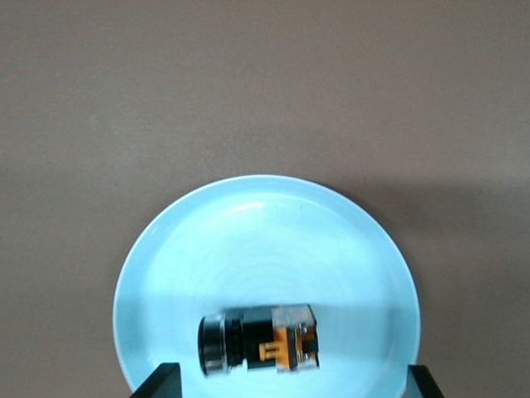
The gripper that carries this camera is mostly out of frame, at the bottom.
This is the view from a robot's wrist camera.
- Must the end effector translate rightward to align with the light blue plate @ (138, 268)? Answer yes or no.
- no
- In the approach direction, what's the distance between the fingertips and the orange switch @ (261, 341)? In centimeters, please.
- 5.2 centimeters from the fingertips.
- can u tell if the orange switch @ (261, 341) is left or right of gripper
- Left, no doubt.
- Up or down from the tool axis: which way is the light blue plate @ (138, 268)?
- Move the gripper up.
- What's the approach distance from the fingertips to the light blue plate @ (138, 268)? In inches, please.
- Approximately 2.6 inches.
